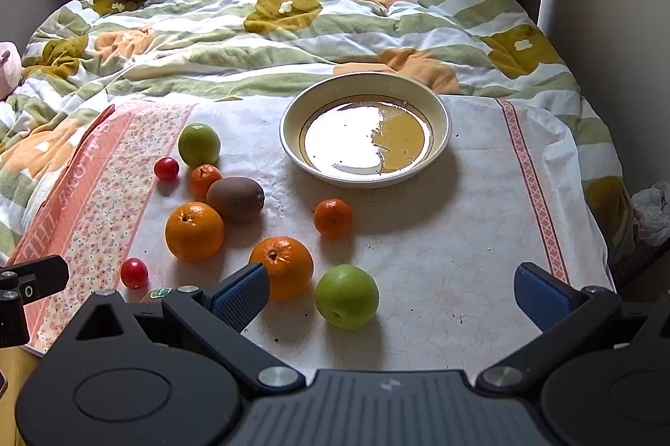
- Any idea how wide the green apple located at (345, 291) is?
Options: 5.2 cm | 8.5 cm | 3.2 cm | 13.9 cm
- 5.2 cm
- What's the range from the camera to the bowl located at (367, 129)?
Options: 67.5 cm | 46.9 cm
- 46.9 cm
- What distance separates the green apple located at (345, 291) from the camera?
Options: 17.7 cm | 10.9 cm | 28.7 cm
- 28.7 cm
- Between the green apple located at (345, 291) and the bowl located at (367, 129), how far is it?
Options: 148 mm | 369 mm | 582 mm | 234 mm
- 234 mm
